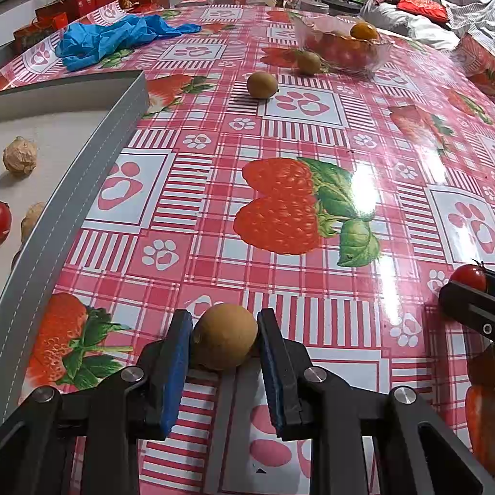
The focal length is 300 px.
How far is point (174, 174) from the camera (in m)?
0.185
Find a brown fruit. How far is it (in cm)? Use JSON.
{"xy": [224, 335], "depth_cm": 10.5}
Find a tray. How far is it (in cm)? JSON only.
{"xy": [68, 182], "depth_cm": 14.0}
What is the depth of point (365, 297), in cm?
13.5
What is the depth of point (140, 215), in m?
0.166
